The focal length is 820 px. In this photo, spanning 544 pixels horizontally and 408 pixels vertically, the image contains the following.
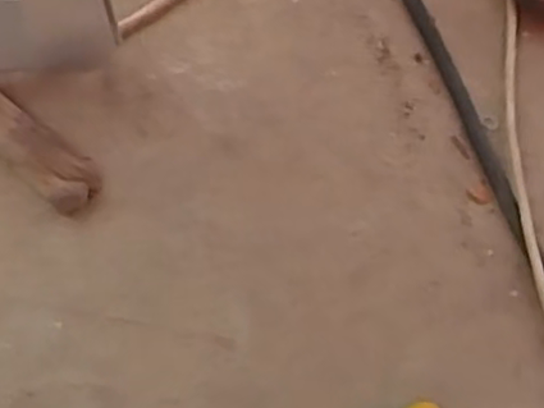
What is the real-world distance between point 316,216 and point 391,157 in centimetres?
6.9

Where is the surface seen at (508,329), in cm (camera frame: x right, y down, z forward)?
(15.7, 8.4, 55.1)

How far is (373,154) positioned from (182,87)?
0.144 metres

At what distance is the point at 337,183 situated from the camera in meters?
0.596

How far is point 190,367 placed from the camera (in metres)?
0.541

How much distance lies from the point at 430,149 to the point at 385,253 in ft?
0.266

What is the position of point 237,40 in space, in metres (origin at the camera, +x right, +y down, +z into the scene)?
(-0.025, -0.119, 0.593)

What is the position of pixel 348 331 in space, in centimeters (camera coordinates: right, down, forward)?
(5.0, 8.4, 54.1)

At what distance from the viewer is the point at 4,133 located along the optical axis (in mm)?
552

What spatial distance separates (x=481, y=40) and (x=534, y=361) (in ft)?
0.748

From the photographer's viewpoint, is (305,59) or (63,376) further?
(305,59)

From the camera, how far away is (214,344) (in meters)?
0.544

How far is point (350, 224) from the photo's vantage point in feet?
1.936

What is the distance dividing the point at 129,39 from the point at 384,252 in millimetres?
240

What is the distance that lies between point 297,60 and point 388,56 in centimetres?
6.6

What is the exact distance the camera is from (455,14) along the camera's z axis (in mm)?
597

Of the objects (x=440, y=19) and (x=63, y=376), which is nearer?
(x=63, y=376)

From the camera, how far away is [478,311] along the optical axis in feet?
1.811

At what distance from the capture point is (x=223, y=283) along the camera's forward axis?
0.554 meters

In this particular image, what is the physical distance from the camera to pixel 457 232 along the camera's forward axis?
56.8cm
